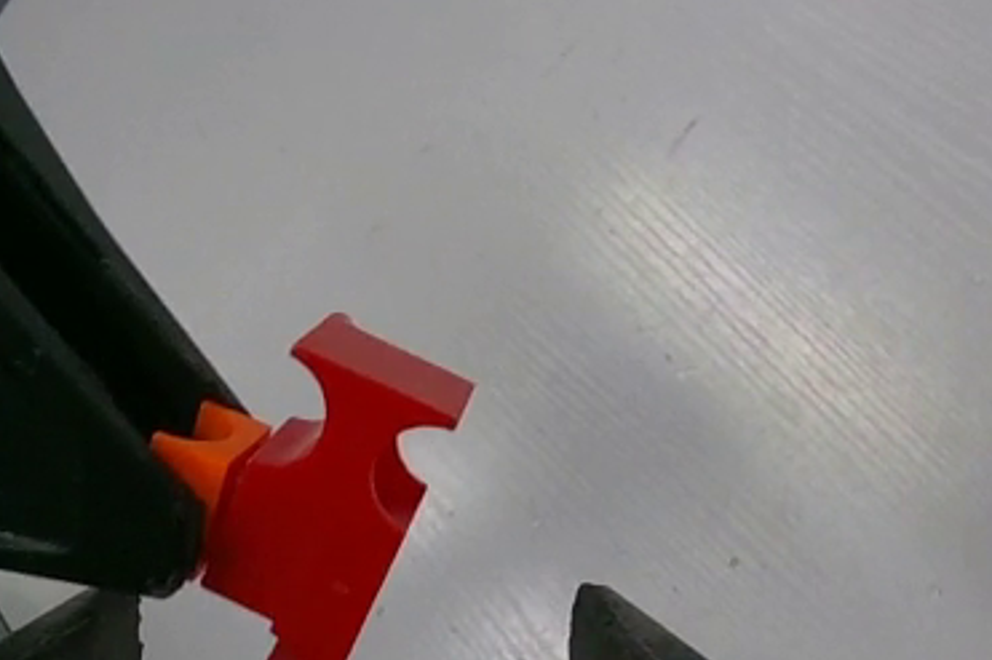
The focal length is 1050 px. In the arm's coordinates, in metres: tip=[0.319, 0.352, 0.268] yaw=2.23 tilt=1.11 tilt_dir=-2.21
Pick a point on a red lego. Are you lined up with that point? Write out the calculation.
Red lego: pixel (316, 498)
Going straight down, the gripper lands at: (350, 608)
Gap right in the picture ≈ 0.013 m (measured in the arm's xy plane; from this camera angle, the point appears left of the landing spot)
Gap up in the picture ≈ 0.010 m
Picture right, in the arm's axes = (cos(yaw), sin(yaw)) = (cos(2.23), sin(2.23)) = (-0.612, 0.790)
Picture up, in the arm's axes = (-sin(yaw), cos(yaw)) = (-0.790, -0.612)
Move = gap right * picture right + gap up * picture up = 0.013 * (-0.612, 0.790) + 0.010 * (-0.790, -0.612) = (-0.016, 0.004) m
Target = tip + move = (0.319, 0.352) + (-0.016, 0.004) = (0.303, 0.356) m
Length of the move = sqrt((-0.016)^2 + 0.004^2) = 0.016 m
Lined up (within 0.02 m)? 0.016 < 0.02, so yes
